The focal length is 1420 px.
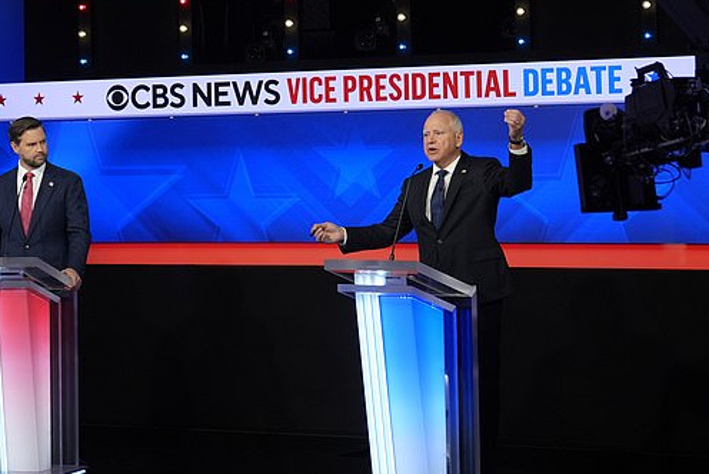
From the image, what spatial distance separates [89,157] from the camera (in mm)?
7319

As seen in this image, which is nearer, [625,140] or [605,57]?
[625,140]

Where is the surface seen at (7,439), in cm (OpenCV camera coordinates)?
(-128, 75, 521)

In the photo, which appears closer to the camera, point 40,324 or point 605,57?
point 40,324

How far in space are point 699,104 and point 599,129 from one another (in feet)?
1.39

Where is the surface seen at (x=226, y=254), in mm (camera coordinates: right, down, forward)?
(-639, 89, 7065)

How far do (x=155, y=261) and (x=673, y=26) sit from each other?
277 centimetres

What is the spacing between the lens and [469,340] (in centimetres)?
481

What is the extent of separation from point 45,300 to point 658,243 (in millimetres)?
2770

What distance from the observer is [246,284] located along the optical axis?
6.90m

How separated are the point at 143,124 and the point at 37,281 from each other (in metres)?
2.19

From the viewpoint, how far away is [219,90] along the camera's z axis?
7.03 meters

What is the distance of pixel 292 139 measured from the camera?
7063mm

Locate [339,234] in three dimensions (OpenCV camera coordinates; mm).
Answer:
(-54, -8, 5086)

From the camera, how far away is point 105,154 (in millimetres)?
7305

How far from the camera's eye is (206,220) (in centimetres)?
718

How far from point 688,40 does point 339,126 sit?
175 cm

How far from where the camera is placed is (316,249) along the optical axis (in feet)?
22.8

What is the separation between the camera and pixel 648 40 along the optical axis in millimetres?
6500

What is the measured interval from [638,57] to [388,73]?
3.86ft

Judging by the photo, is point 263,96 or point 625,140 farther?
point 263,96
